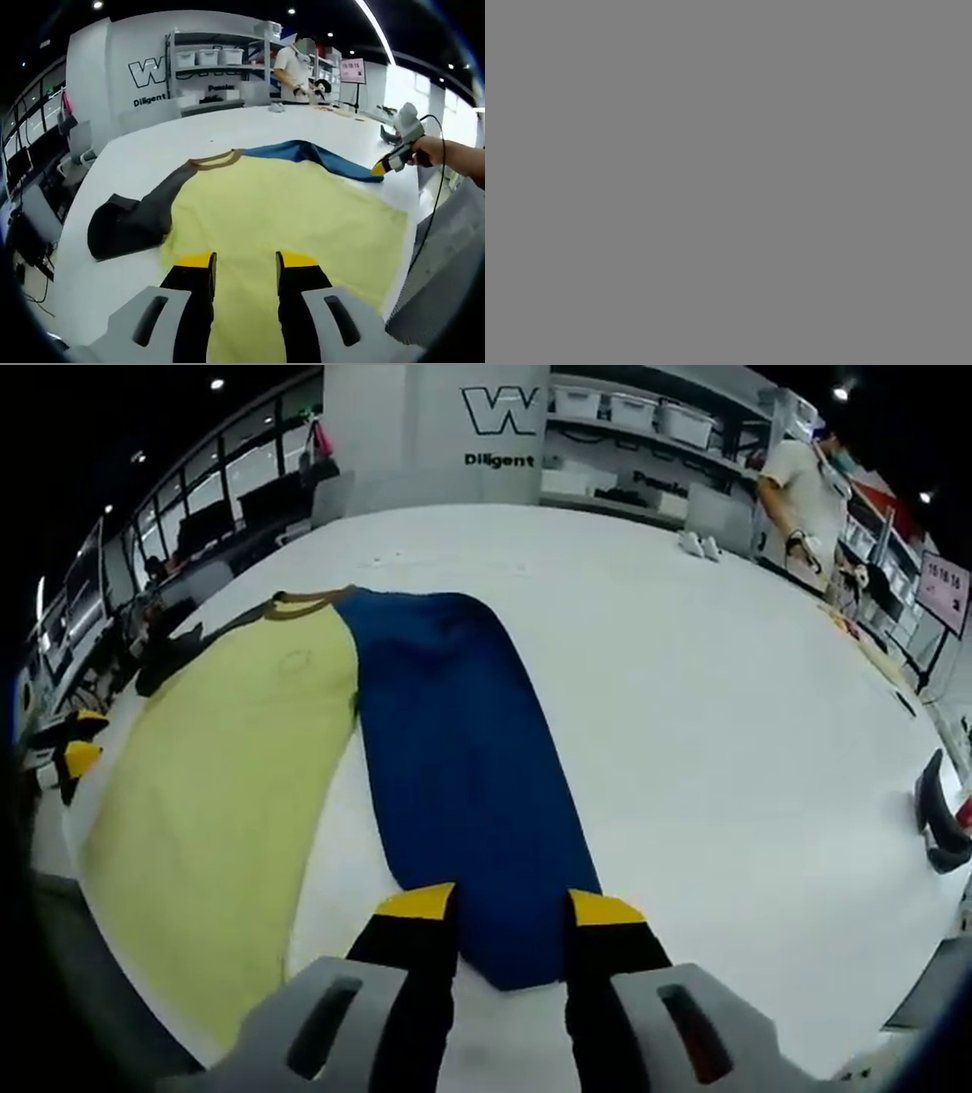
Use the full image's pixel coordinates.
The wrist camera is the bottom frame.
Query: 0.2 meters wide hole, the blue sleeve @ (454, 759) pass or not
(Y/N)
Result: Y
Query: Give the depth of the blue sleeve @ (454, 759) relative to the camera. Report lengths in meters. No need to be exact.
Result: 0.17 meters
